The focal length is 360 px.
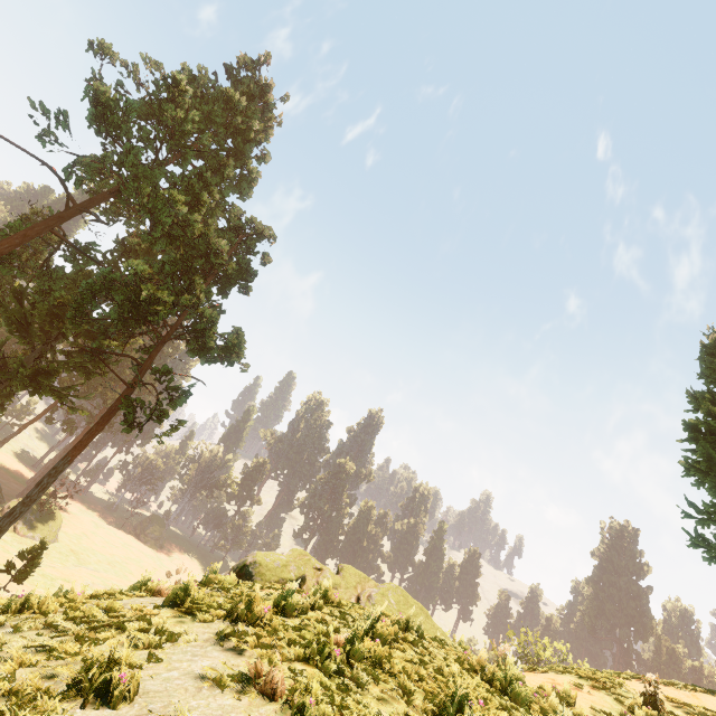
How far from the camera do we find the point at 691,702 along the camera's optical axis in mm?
9953

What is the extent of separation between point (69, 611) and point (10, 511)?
21270mm

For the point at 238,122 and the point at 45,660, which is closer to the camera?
the point at 45,660

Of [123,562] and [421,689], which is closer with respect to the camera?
[421,689]

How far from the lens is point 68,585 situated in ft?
108

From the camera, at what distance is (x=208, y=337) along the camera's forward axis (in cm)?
2348

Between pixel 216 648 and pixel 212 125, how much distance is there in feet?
111

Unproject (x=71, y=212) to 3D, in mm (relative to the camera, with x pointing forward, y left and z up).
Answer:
(25125, 20139, 10246)

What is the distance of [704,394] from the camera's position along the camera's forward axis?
1688 cm

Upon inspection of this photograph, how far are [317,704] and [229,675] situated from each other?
3.13 feet

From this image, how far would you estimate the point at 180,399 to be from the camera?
76.2 ft

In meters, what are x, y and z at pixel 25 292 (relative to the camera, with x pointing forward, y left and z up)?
(27.56, 25.62, 5.04)

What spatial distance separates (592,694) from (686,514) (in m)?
9.45

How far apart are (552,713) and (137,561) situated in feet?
221

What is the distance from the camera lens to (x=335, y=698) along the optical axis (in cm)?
360

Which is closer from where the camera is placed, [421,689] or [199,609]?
[421,689]

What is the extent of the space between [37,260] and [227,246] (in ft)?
70.6

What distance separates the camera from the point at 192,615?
5547 millimetres

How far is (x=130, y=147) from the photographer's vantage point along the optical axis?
23359 millimetres

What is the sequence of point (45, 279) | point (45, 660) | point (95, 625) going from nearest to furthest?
point (45, 660)
point (95, 625)
point (45, 279)

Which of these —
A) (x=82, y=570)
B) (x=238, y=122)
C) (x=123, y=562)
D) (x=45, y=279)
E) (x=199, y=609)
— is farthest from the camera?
(x=123, y=562)

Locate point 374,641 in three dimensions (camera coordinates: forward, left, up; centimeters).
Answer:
(554, -25, -438)

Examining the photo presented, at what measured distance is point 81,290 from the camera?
829 inches
